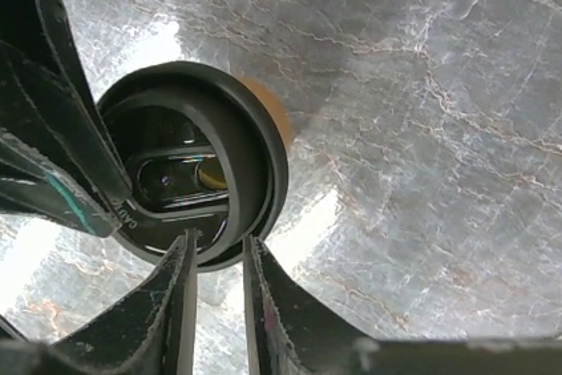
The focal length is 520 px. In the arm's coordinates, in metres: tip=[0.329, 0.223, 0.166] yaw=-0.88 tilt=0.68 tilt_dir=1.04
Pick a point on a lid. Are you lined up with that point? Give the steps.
Lid: at (195, 168)
Spot straight below the gripper: (256, 200)
Offset right in the picture ≈ -0.024 m
Offset up in the picture ≈ 0.012 m
Picture right, in the arm's axes = (cos(yaw), sin(yaw)) = (cos(-0.88), sin(-0.88)) = (0.637, -0.771)
Picture up, in the arm's axes = (-sin(yaw), cos(yaw)) = (0.771, 0.637)
Move = offset right · picture right + offset up · picture up = -0.024 · (0.637, -0.771) + 0.012 · (0.771, 0.637) = (-0.006, 0.026) m
Goal = tip + move = (0.329, 0.223) + (-0.006, 0.026) = (0.323, 0.249) m
Length of the move = √((-0.006)² + 0.026²) = 0.027 m
Lined up (within 0.02 m)? 0.027 ≥ 0.02, so no
